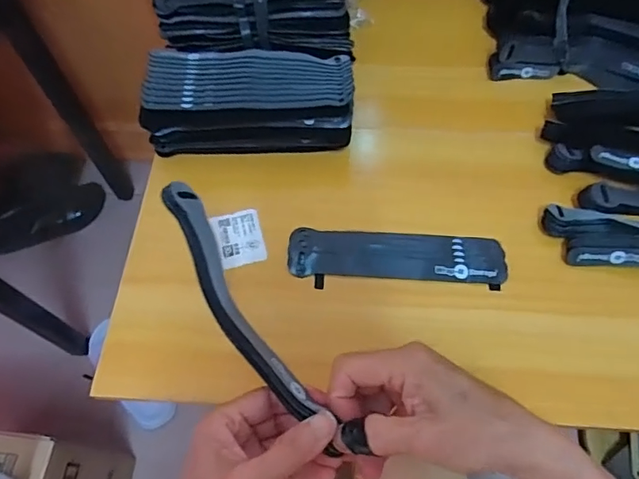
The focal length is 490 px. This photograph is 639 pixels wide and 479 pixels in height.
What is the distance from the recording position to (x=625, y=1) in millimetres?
554

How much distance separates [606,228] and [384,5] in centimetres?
43.3

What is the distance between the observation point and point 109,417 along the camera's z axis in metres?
0.95

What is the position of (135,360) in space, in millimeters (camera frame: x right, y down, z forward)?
(-162, 107, 433)

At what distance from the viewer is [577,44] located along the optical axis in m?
0.55

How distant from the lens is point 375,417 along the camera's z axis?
0.26m

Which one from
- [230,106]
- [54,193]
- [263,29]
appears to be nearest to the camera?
[230,106]

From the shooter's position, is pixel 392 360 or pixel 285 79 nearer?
pixel 392 360

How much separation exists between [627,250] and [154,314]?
1.434ft

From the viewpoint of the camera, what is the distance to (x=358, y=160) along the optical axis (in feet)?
1.85

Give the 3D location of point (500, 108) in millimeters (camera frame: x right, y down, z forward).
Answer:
(206, -149, 558)

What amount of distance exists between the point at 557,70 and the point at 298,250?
37.1 centimetres

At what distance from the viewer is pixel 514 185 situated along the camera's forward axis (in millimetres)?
522

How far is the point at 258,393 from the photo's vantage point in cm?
29.1

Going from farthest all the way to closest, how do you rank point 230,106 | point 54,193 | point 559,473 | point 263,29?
1. point 54,193
2. point 263,29
3. point 230,106
4. point 559,473

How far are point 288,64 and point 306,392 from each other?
0.34 m

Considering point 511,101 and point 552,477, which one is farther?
point 511,101

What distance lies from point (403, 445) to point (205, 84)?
0.38 metres

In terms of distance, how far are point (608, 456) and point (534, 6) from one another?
2.368ft

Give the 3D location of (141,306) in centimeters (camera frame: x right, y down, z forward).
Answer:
(-16.3, 6.1, 45.0)

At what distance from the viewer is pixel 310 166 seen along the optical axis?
1.852 feet

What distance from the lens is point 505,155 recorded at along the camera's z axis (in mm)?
534

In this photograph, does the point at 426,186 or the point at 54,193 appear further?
the point at 54,193
